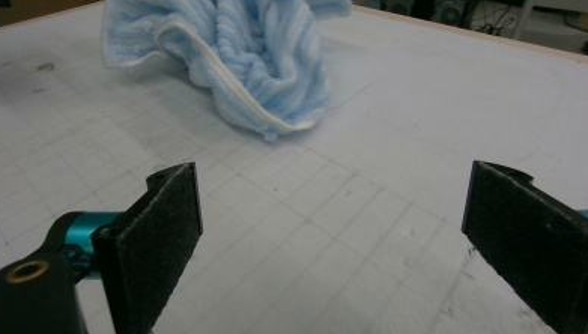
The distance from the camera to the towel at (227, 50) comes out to 254 mm.
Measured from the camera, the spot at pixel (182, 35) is 247 mm away.
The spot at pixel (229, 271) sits 162 mm from the camera.
